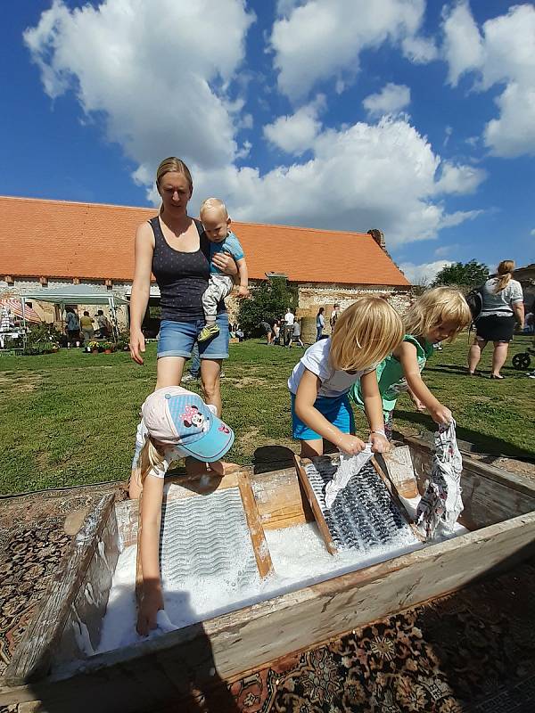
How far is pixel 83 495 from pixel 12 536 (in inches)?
18.2

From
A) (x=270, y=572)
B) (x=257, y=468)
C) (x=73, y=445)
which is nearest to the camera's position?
(x=270, y=572)

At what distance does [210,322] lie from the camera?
2.29m

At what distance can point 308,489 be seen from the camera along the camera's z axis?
1933mm

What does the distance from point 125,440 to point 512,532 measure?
3.36 metres

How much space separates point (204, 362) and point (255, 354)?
28.9ft

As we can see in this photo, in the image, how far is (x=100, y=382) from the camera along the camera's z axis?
672cm

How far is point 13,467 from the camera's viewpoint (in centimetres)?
312

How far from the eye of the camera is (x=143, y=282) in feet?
6.95

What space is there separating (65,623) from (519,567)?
181cm

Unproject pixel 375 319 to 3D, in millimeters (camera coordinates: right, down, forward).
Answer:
(550, -188, 1785)

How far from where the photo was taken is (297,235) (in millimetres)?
27562

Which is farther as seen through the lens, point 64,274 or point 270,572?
point 64,274

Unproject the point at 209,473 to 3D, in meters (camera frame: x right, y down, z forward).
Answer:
(-0.32, 0.64, 1.92)

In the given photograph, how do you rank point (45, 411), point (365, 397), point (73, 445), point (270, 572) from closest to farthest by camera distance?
point (270, 572) → point (365, 397) → point (73, 445) → point (45, 411)

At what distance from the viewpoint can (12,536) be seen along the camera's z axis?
2.17 meters

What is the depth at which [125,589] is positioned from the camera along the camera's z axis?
61.1 inches

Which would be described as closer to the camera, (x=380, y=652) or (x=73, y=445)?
(x=380, y=652)

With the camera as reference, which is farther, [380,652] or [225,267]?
[225,267]

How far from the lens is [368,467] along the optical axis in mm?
2158

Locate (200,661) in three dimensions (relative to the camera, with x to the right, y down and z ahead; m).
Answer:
(-0.19, 0.88, 1.01)

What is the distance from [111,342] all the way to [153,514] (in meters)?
12.2

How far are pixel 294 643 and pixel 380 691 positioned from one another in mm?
342
